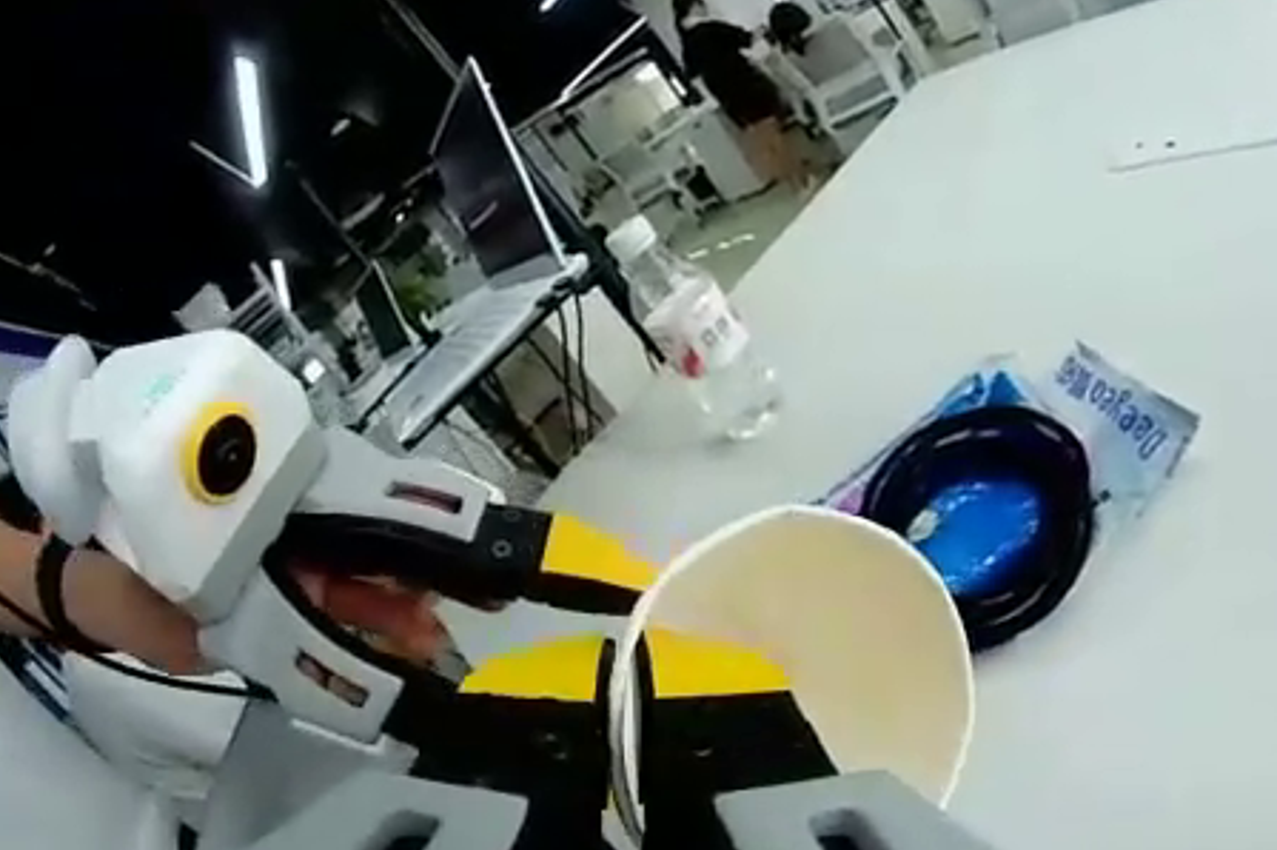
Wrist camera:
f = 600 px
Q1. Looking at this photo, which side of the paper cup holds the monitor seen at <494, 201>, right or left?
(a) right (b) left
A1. b

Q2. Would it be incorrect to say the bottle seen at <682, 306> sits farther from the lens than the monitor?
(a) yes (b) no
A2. a

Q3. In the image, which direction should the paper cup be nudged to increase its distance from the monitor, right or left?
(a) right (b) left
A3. a

